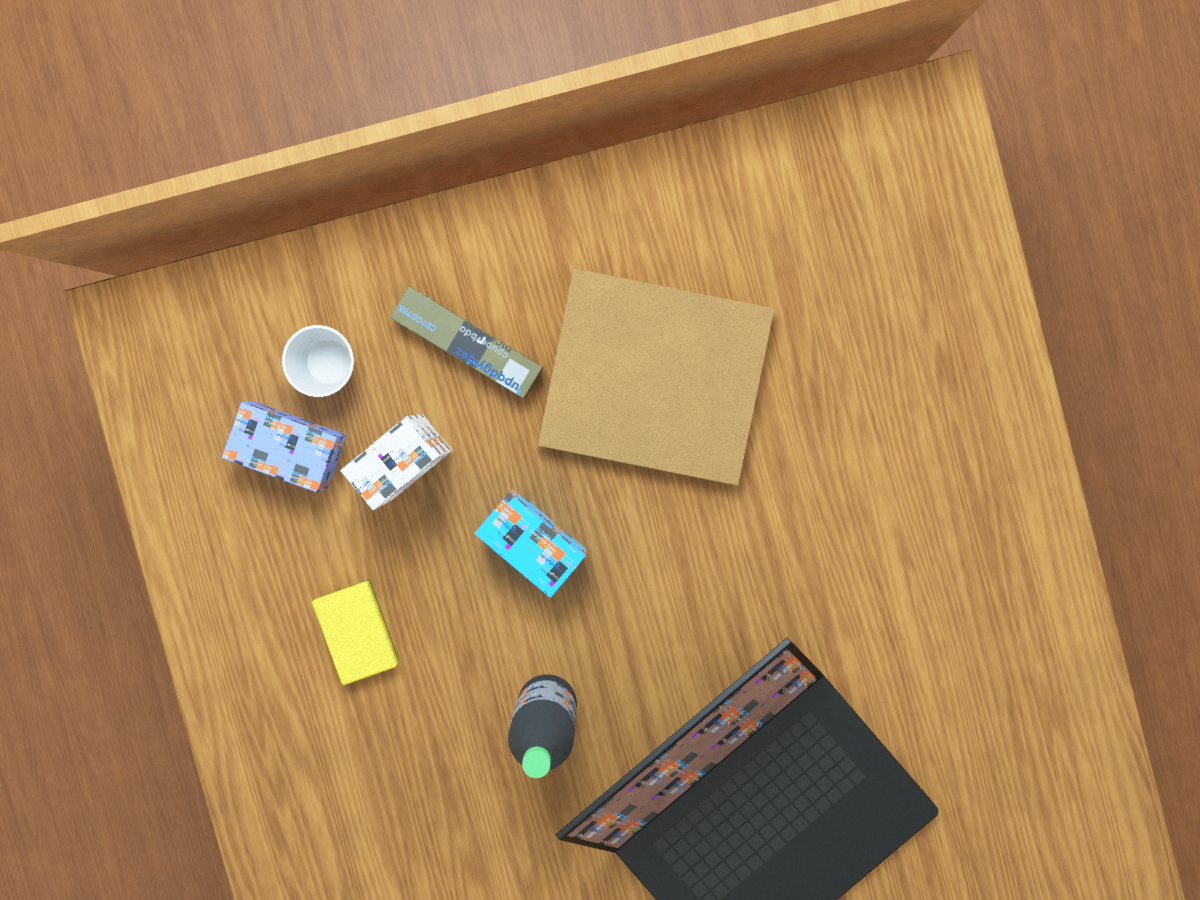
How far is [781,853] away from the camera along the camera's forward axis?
1.88m

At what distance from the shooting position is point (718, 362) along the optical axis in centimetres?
182.9

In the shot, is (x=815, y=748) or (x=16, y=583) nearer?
(x=815, y=748)

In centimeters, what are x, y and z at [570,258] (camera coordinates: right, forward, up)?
(-3.7, 185.5, 24.2)

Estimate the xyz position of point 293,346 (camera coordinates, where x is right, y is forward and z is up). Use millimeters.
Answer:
(-375, 1801, 127)

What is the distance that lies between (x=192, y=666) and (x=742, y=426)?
764 millimetres

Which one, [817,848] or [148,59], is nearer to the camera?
[817,848]

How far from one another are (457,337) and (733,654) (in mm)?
532

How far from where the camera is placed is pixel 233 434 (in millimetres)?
1794

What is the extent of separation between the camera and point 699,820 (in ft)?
6.15

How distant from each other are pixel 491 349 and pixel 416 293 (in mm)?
116

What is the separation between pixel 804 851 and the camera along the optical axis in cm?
187.6

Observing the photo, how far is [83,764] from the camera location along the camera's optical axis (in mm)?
2588

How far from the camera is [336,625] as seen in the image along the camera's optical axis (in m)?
1.85

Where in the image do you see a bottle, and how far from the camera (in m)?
(543,724), 1.662 m

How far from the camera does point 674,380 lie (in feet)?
6.00

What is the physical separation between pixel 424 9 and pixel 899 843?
1.57 meters
